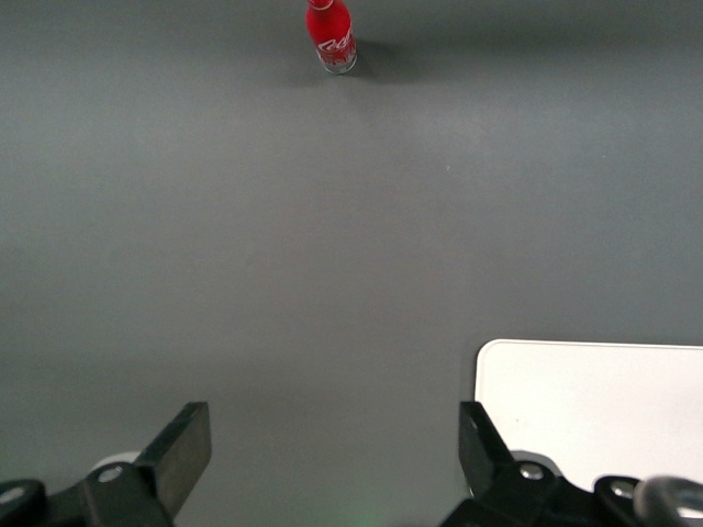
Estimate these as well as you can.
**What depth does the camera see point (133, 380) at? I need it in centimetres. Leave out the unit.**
64.9

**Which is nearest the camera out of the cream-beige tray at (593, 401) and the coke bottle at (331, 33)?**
coke bottle

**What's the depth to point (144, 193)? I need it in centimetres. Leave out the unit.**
61.8

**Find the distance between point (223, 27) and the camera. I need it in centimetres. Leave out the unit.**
59.0

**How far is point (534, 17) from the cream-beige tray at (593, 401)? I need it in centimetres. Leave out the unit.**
55.6

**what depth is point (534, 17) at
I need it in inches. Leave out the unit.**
22.6

